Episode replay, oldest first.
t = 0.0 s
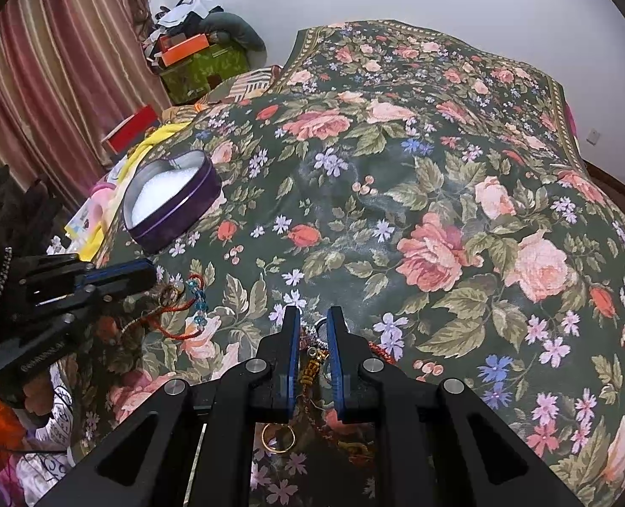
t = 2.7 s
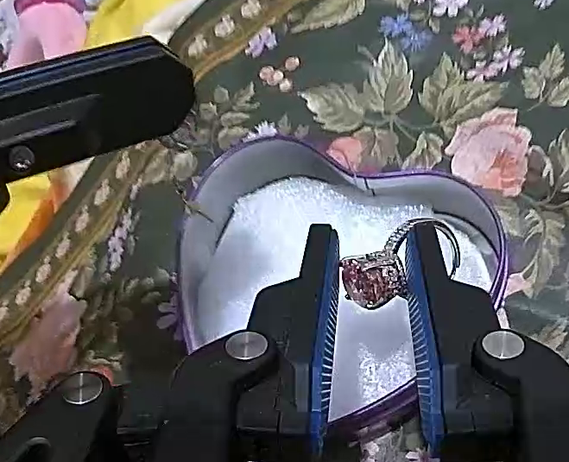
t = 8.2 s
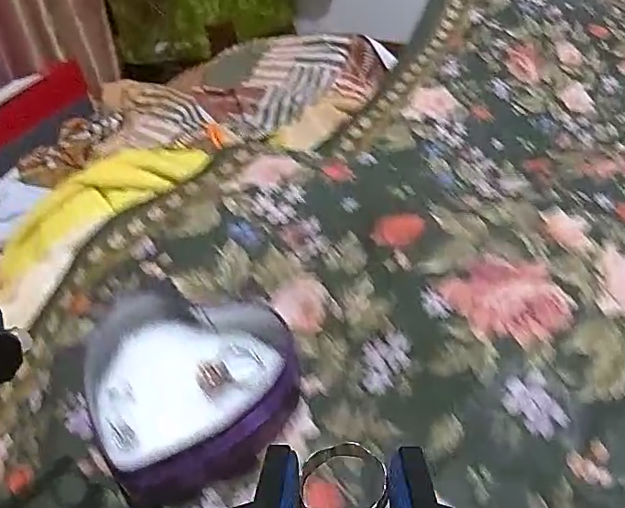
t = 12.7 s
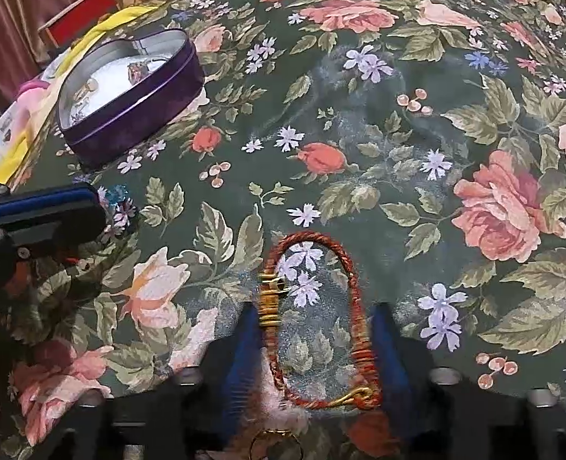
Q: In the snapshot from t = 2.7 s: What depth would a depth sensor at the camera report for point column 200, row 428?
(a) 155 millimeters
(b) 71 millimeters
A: (b)
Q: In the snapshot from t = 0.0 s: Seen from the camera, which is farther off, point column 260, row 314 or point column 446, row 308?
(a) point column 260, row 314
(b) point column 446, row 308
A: (a)
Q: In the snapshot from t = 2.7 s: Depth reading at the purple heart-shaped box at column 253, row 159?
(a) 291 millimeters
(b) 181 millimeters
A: (b)
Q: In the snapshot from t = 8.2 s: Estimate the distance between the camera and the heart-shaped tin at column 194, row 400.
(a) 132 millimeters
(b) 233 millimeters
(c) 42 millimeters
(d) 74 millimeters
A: (b)
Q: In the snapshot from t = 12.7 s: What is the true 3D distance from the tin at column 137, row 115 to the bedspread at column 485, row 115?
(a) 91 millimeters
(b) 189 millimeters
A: (b)
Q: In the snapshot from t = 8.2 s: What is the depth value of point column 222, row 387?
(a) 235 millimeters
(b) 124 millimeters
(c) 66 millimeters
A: (a)
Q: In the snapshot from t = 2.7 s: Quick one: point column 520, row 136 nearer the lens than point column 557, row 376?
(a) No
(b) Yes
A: (a)
